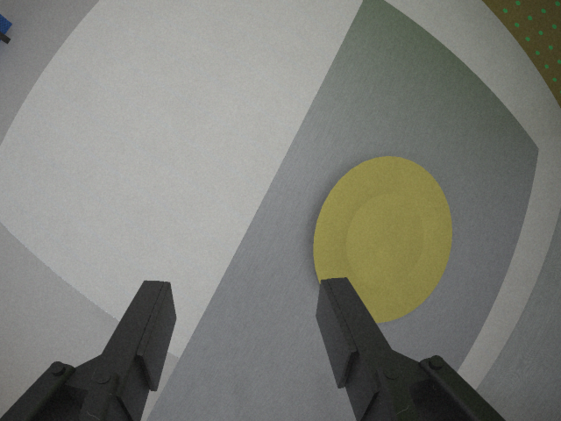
Need depth of the point at 81,253 from the camera. Use mm.
=> The camera is 264 mm from the point at 81,253.
Guess how far the plate at 385,235 is from the lens. Use mm.
=> Its depth is about 322 mm.
Camera-to-point at 488,214 range in mm?
=> Maybe 363 mm.
The point at 156,79 is it farther from camera than the point at 489,91? Write 1 for yes and 0 for no.
=> 0
Report the depth value at the point at 303,366. Use mm.
=> Around 316 mm.
What is the distance between the camera and the point at 400,230 in mm?
=> Around 326 mm.
How far from the camera would you say the point at 192,32 is in mm?
=> Close to 276 mm.
